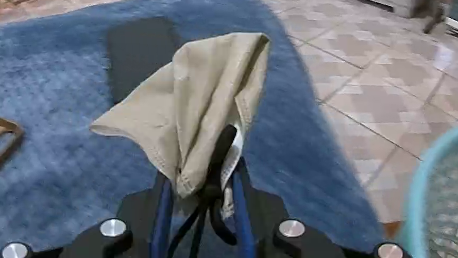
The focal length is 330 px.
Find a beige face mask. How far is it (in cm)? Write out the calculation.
Pixel: (200, 94)
Edge pixels: (149, 160), (267, 59)
Span in pixels = √((267 − 149)² + (160 − 59)²) = 155 px
True span ≈ 6.3 cm
Depth = focal length × true span / span in pixels = 330 × 6.3 / 155 = 13.4 cm
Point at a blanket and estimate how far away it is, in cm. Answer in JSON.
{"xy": [40, 115], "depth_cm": 28.8}
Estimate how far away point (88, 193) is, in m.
0.21
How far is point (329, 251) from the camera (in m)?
0.06
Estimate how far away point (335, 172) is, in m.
0.22
